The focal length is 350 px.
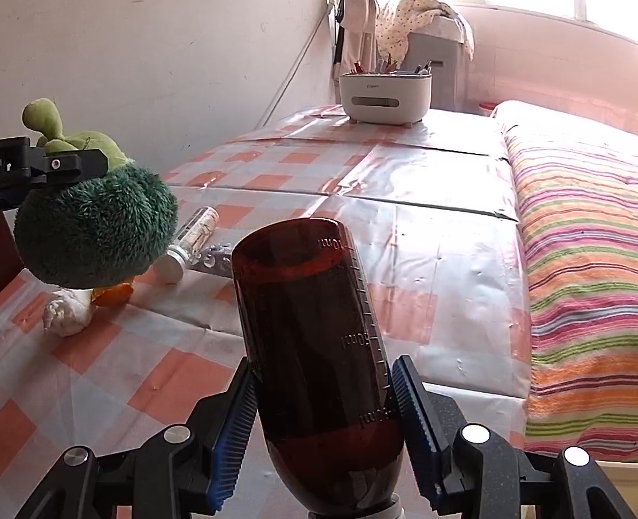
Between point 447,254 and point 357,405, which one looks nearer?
point 357,405

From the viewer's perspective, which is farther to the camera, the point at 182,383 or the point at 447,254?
the point at 447,254

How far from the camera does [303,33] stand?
4.035 feet

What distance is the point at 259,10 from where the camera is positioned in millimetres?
963

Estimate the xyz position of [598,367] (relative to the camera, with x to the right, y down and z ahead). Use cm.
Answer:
(20.7, 7.6, 19.1)

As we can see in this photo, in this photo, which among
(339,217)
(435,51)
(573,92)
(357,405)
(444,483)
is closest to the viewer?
(444,483)

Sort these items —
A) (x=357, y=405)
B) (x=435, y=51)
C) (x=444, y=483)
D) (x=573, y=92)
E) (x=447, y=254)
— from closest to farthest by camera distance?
(x=444, y=483), (x=357, y=405), (x=447, y=254), (x=435, y=51), (x=573, y=92)

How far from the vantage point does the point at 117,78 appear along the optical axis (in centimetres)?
60.9

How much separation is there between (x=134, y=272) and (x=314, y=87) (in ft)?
4.708

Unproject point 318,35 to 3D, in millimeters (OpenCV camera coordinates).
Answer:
(-7, -990, 1336)

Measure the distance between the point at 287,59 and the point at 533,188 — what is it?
1.061 m

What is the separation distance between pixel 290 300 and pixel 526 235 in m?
0.411

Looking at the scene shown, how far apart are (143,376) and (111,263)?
8.8 cm

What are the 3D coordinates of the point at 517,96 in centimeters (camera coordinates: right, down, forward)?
(141.8, -120.5, 206.6)

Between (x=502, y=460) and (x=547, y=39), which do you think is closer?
(x=502, y=460)

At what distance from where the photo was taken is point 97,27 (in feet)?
1.688

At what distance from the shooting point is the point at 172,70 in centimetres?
74.5

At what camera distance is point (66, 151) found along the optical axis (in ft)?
0.493

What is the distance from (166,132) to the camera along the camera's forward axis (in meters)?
0.783

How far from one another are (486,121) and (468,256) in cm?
68.1

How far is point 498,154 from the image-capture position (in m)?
0.558

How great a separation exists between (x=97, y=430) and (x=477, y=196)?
17.87 inches

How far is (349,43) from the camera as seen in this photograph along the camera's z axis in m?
1.495
